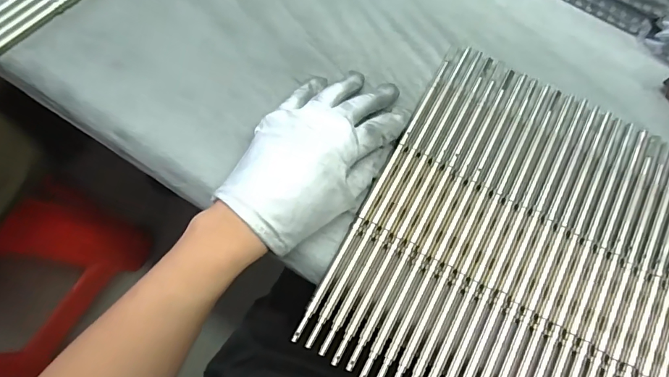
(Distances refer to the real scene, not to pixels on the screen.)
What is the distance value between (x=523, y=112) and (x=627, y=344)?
6.99 inches

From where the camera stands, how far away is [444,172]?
328 mm

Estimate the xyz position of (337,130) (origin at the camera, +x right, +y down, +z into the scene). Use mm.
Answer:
(2, -39, 296)

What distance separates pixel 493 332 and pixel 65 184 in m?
0.837

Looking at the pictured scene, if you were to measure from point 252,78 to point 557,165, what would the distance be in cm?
24.4

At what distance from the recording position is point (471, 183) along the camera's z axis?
0.326 meters

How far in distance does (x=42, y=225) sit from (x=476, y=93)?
0.861 metres

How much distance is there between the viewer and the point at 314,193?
0.284m

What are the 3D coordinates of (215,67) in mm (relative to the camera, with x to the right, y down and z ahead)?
(-95, -96, 353)

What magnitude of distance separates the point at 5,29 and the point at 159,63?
0.132 meters

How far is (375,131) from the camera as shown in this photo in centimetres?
31.0

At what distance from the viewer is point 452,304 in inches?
11.74

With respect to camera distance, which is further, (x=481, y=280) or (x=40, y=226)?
(x=40, y=226)

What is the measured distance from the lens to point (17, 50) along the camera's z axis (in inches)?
14.14

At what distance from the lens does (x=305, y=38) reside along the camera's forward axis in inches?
14.45

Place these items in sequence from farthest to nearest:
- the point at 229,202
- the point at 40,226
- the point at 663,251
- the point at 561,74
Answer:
the point at 40,226 > the point at 561,74 > the point at 663,251 > the point at 229,202

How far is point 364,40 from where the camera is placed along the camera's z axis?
37.0cm

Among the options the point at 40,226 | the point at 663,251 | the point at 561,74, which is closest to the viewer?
the point at 663,251

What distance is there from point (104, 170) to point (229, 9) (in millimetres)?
635

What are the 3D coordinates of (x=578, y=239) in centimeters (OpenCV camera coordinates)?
(17.4, 3.6, 31.4)

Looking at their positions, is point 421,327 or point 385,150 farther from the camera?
point 385,150

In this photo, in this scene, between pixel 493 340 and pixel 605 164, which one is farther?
pixel 605 164

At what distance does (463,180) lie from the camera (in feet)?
1.069
